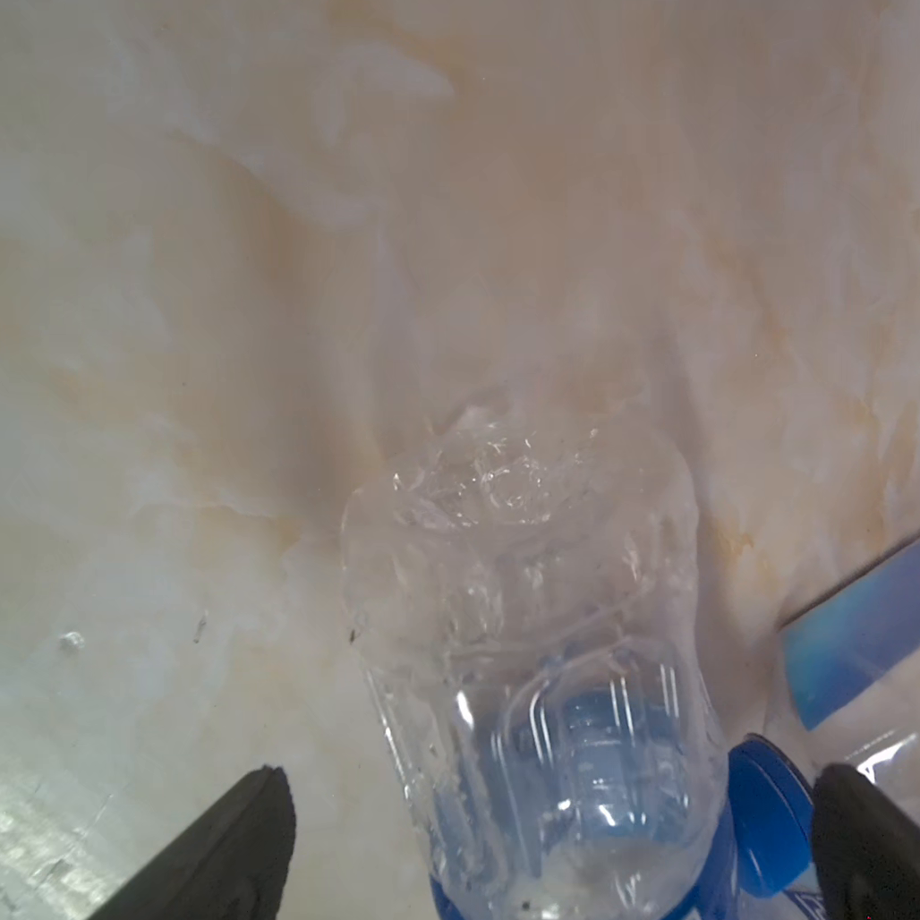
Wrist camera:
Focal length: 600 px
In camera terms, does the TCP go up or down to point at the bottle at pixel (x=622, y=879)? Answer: down
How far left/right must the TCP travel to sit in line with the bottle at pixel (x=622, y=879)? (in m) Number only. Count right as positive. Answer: +0.014
